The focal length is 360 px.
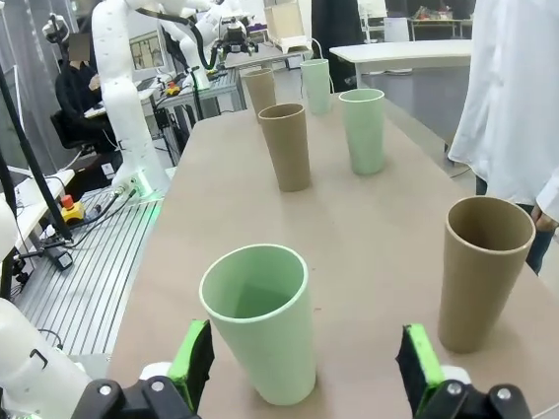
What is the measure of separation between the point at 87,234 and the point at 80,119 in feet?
6.588

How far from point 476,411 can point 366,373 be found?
28.5cm

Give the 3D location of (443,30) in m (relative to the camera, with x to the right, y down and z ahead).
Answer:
(2.410, -2.653, 4.493)

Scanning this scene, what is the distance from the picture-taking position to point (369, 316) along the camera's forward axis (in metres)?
0.396

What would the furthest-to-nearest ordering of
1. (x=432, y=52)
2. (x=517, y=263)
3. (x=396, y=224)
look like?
(x=432, y=52), (x=396, y=224), (x=517, y=263)

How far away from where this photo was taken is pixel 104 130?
2.639 meters

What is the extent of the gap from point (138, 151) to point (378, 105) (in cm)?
74.7

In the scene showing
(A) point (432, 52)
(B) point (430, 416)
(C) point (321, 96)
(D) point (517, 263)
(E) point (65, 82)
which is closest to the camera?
(B) point (430, 416)

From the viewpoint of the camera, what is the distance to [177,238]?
68.7cm

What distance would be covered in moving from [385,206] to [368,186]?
0.073 metres

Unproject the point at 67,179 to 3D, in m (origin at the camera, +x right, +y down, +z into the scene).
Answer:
(-0.791, -0.115, 1.188)

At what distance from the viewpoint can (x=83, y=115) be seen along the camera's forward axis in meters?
2.590

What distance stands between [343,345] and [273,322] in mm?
163

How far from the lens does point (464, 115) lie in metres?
0.825

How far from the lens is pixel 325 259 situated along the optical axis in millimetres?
506

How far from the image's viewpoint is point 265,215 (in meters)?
0.657

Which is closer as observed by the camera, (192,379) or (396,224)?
(192,379)

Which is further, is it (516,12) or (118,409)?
(516,12)

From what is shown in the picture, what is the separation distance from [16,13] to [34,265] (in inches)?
167.96

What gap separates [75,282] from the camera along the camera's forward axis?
2.772 ft

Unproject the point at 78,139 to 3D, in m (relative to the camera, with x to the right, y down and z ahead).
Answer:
(-1.759, -0.624, 2.791)

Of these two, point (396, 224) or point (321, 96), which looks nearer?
point (396, 224)

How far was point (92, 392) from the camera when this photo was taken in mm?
79
